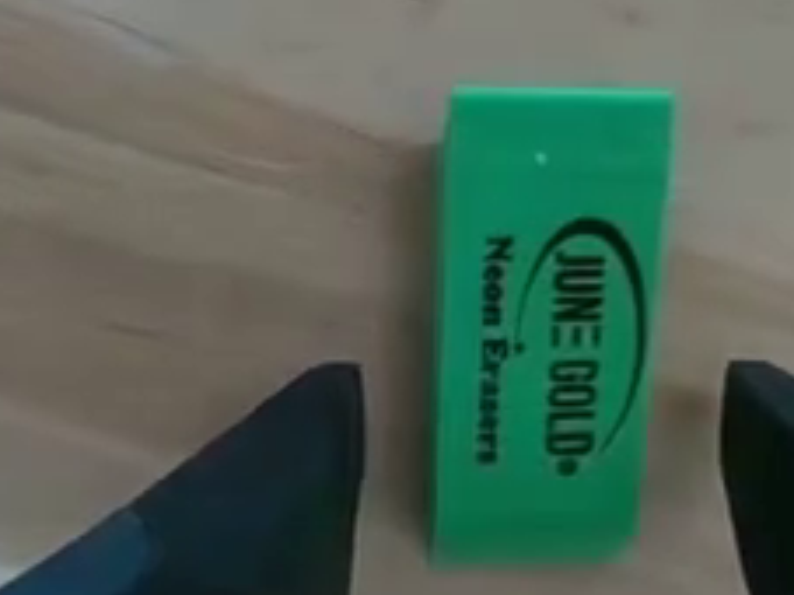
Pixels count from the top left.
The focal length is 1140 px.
Q: How wide should I open the fingers to get around the green eraser, in millimetres? Return JSON.
A: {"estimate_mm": 19}
